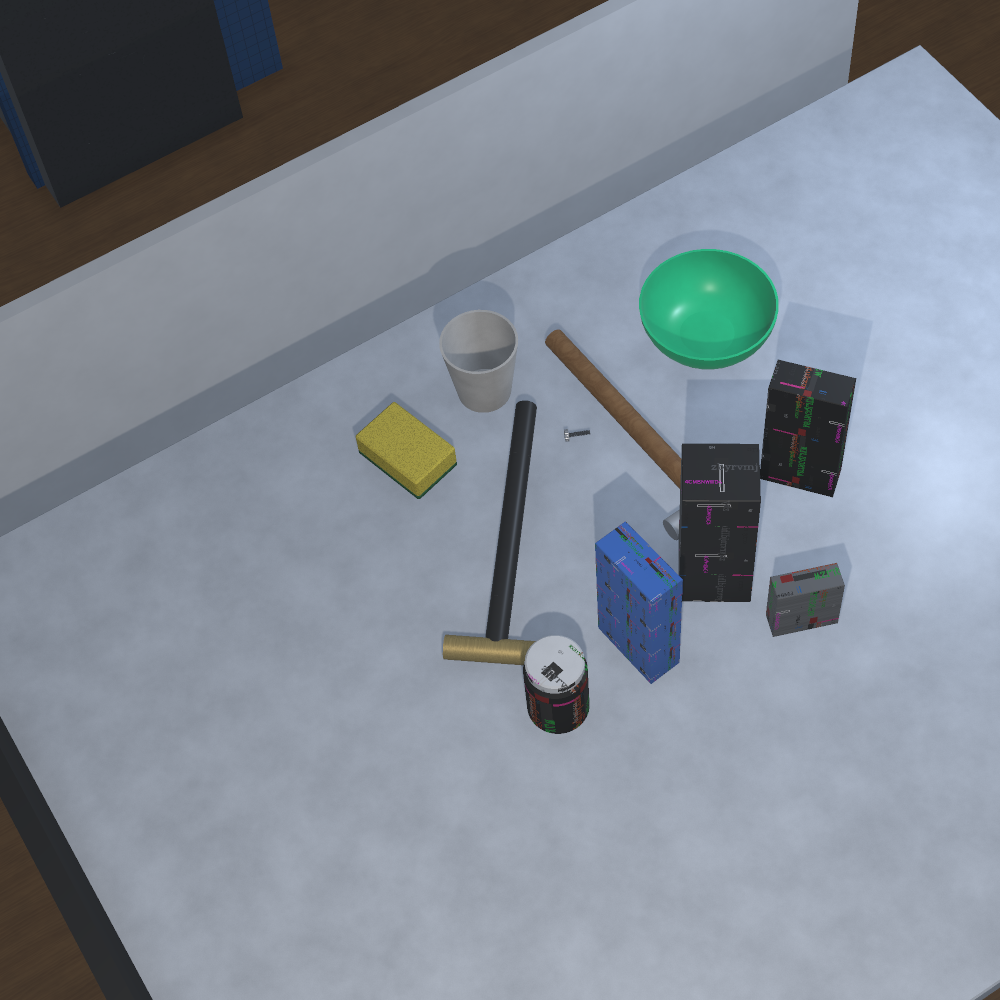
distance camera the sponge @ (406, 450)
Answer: ~2.20m.
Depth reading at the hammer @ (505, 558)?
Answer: ~2.13m.
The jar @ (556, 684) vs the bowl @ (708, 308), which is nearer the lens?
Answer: The jar.
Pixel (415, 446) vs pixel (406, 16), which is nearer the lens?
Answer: Pixel (415, 446).
